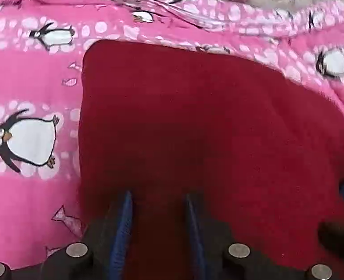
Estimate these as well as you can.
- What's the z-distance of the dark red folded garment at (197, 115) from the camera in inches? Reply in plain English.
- The estimated depth of the dark red folded garment at (197, 115) from the camera is 6.1 inches.
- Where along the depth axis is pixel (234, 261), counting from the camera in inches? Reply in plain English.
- Pixel (234, 261) lies at roughly 3.0 inches from the camera.
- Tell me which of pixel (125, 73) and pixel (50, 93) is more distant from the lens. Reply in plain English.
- Checking pixel (125, 73) against pixel (50, 93), the farther from the camera turns out to be pixel (50, 93).
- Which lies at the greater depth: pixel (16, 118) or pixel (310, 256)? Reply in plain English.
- Of the pair pixel (16, 118) and pixel (310, 256), the one farther out is pixel (16, 118).
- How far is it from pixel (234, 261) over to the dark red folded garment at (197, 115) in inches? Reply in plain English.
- The distance from pixel (234, 261) to the dark red folded garment at (197, 115) is 3.7 inches.
